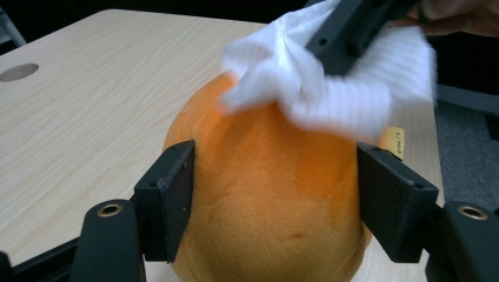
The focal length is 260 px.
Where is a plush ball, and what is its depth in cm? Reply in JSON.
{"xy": [275, 230], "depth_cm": 7.8}
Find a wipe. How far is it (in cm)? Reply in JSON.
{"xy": [345, 105], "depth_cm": 9.3}
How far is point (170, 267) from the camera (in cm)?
16.2
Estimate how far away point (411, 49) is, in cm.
10.1
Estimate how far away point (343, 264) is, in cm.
8.4
